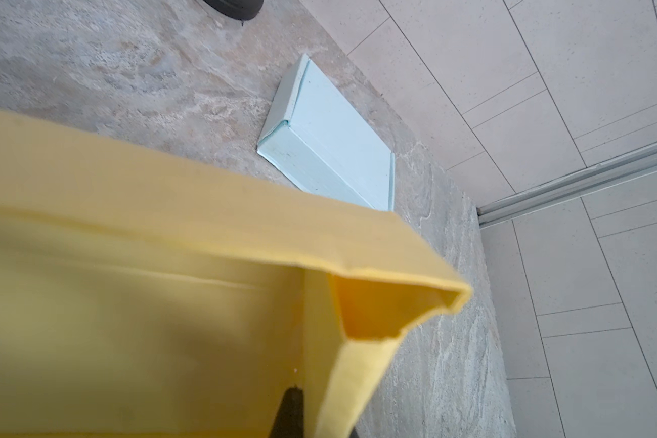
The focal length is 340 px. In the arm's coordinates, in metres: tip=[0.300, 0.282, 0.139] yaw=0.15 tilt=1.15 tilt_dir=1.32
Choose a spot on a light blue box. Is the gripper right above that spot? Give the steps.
Light blue box: at (321, 144)
Where the gripper would land: (135, 417)
Gap right in the image ≈ 0.100 m
Gap up in the image ≈ 0.199 m
Image right, in the arm's axes = (cos(yaw), sin(yaw)) = (cos(0.15), sin(0.15)) = (0.989, 0.149)
Image up, in the arm's axes = (-sin(yaw), cos(yaw)) = (-0.149, 0.989)
Move = gap right × image right + gap up × image up = 0.100 × (0.989, 0.149) + 0.199 × (-0.149, 0.989) = (0.069, 0.212) m
New position = tip + move = (0.300, 0.282) + (0.069, 0.212) = (0.369, 0.494) m
Distance to move = √(0.069² + 0.212²) = 0.223 m
Lined up (within 0.02 m)? 0.223 ≥ 0.02, so no
